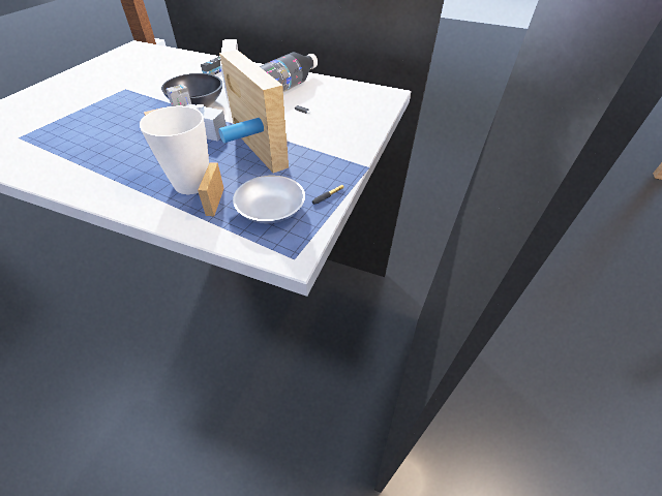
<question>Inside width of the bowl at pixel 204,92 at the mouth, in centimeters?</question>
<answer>11.1</answer>
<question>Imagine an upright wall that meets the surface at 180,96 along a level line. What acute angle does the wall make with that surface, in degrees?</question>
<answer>0</answer>
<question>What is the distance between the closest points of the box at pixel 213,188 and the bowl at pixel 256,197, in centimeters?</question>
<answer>2.8</answer>
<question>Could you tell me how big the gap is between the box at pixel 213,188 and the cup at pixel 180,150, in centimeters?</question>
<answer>0.7</answer>
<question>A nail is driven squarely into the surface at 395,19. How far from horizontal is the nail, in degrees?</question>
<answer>0</answer>
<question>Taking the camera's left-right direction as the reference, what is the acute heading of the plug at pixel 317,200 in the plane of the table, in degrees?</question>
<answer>42</answer>
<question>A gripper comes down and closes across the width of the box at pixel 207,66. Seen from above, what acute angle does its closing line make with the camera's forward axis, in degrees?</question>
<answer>58</answer>
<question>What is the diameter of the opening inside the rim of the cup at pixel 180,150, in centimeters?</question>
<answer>8.0</answer>
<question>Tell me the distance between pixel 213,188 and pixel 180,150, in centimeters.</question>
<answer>6.5</answer>
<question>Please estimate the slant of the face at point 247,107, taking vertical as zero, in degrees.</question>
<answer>0</answer>
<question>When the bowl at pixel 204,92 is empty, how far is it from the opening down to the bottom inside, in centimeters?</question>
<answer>3.5</answer>
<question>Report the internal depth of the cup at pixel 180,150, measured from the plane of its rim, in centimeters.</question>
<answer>10.1</answer>
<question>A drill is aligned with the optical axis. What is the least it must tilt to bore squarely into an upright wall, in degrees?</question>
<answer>47</answer>
